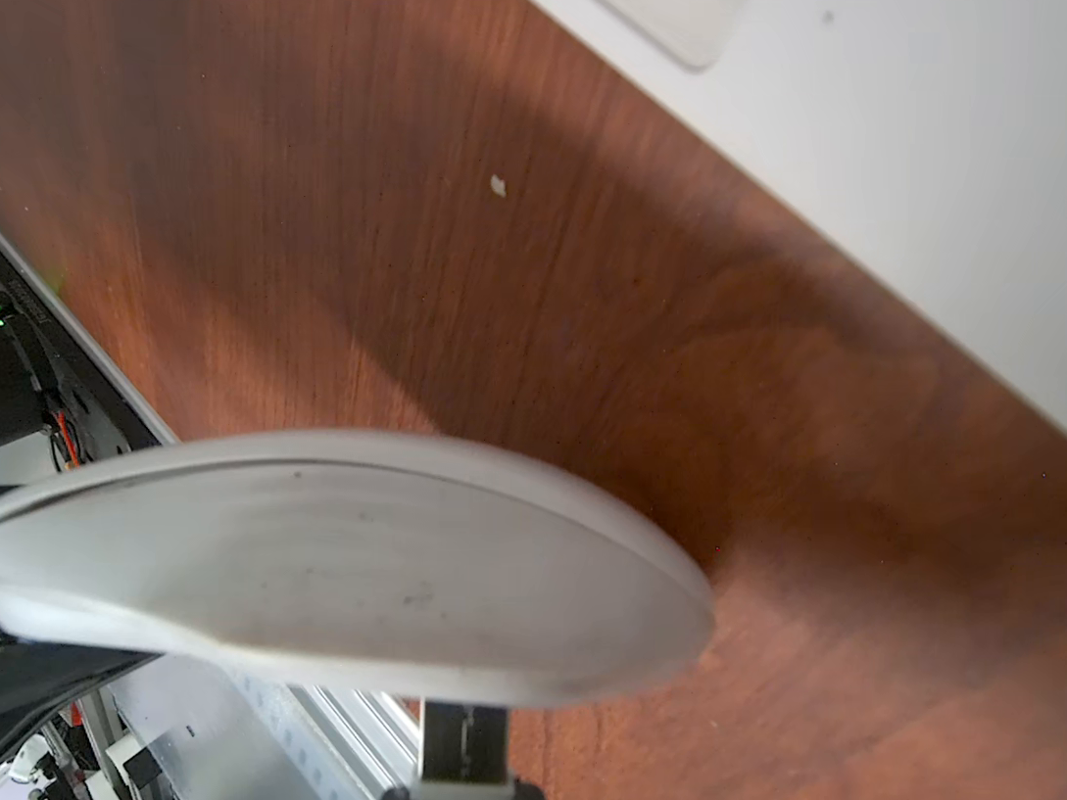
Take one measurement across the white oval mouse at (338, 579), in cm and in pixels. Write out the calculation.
Actual size ≈ 3.1 cm
Edge pixels: (327, 685), (354, 431)
Size in the image = √((354 - 327)² + (685 - 431)²) = 255 px
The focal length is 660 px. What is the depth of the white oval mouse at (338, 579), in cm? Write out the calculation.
Depth = focal length · actual size / size in the image = 660 · 3.1 / 255 = 8.0 cm
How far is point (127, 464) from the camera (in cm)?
9.1
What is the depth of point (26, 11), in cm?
20.2
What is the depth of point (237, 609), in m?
0.08
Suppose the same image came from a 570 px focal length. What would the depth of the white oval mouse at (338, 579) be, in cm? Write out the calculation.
Depth = focal length · actual size / size in the image = 570 · 3.1 / 255 = 6.9 cm
